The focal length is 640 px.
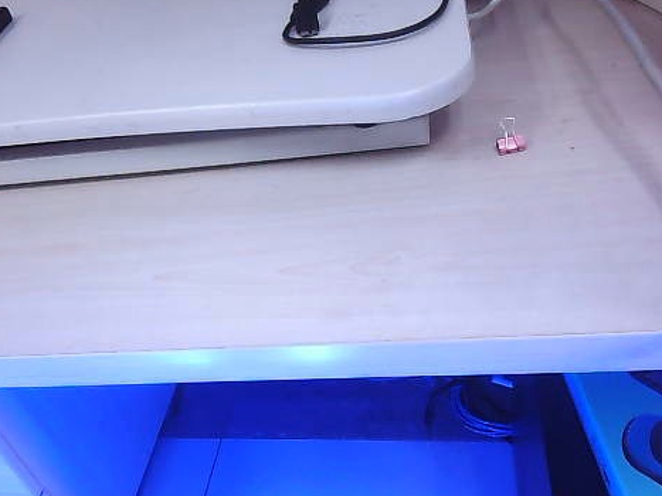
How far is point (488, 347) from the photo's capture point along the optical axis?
0.959 ft

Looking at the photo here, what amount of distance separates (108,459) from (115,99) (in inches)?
27.84

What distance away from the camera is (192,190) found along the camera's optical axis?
1.415ft

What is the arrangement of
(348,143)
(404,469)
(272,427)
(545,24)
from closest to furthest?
1. (348,143)
2. (545,24)
3. (404,469)
4. (272,427)

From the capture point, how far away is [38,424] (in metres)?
0.806

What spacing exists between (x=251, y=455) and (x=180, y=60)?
0.825 meters

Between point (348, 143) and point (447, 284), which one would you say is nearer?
point (447, 284)

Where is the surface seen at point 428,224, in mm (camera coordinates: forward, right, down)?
(360, 54, -13)

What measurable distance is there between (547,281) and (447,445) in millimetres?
838

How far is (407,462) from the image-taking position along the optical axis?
106.9 cm

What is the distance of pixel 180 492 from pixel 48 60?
2.628ft

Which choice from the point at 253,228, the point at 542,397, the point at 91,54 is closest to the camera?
the point at 253,228

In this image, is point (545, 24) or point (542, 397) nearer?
point (545, 24)

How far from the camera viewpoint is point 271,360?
31.3 centimetres

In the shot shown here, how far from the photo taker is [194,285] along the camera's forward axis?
1.163ft

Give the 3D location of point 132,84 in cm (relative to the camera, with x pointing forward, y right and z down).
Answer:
(43.9, -13.6, -11.2)

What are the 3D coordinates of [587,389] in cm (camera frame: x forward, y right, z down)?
(57.6, 22.6, 12.4)

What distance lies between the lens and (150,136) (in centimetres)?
42.5

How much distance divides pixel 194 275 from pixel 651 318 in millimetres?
229

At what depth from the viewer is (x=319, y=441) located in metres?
1.123

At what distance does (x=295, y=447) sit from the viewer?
112.2 centimetres

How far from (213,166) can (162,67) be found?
0.080m

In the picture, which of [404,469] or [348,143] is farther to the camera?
[404,469]
